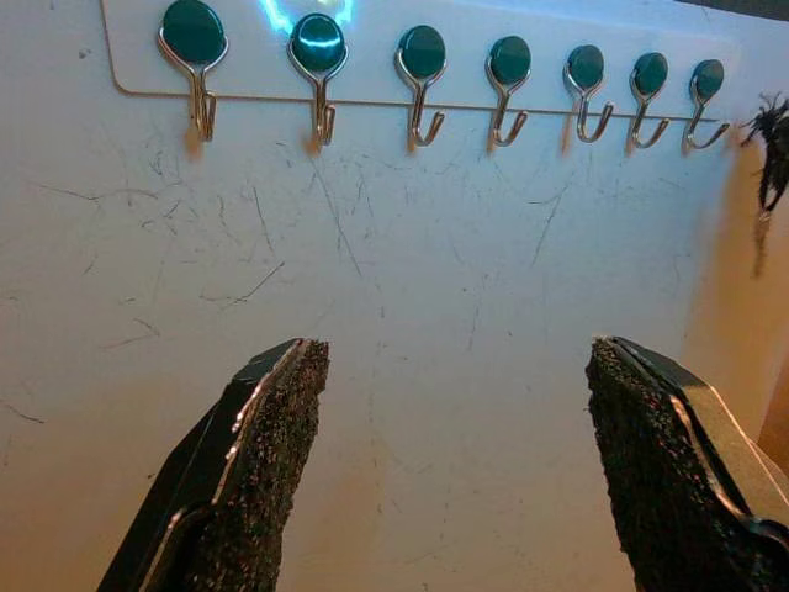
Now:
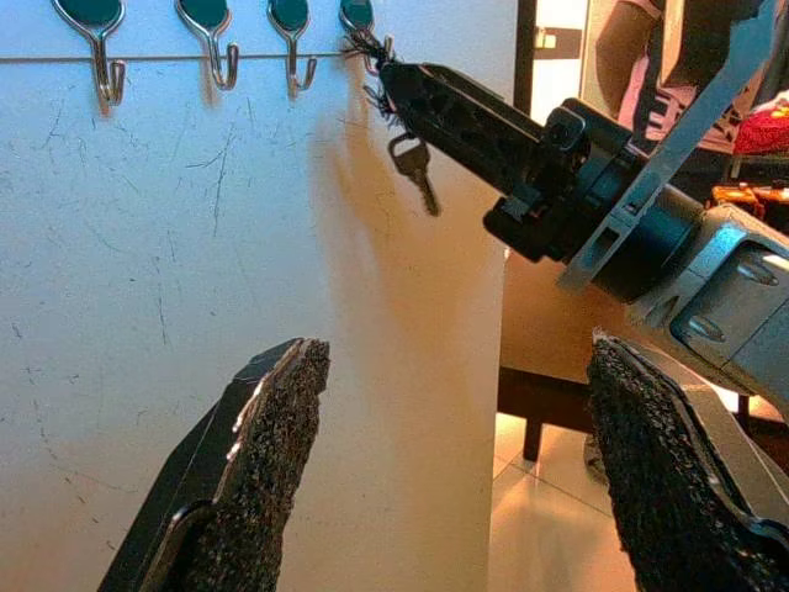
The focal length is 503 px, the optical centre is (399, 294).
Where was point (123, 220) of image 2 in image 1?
[474, 239]
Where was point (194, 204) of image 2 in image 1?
[525, 235]
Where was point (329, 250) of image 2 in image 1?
[617, 300]
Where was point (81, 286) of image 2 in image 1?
[431, 286]
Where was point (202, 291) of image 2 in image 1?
[509, 312]
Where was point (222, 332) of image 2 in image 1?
[512, 351]
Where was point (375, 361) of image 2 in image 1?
hidden
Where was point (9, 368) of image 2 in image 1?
[370, 338]
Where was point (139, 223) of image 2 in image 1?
[483, 244]
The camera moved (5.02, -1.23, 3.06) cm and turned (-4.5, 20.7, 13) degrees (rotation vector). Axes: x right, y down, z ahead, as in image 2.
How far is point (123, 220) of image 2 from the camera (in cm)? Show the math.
In image 1: (474, 239)
Lens distortion: small
Corrected for the turn = (474, 239) rotated by (4.5, -20.7, -13) degrees = (272, 202)
Parallax in x = 272 - 123 = 149 px
Pixels from centre = 272 - 399 = -127 px
Depth = (focal length * move right - pixels from centre * move ahead) / parallax = (503 * 5.02 - (-127) * 3.06) / 149 = (2525.06 - (-388.62)) / 149 = 2913.68 / 149 = 19.6 cm
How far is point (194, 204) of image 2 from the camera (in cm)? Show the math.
In image 1: (525, 235)
Lens distortion: small
Corrected for the turn = (525, 235) rotated by (4.5, -20.7, -13) degrees = (321, 190)
Parallax in x = 321 - 194 = 127 px
Pixels from centre = 321 - 399 = -78 px
Depth = (focal length * move right - pixels from centre * move ahead) / parallax = (503 * 5.02 - (-78) * 3.06) / 127 = (2525.06 - (-238.68)) / 127 = 2763.74 / 127 = 21.8 cm
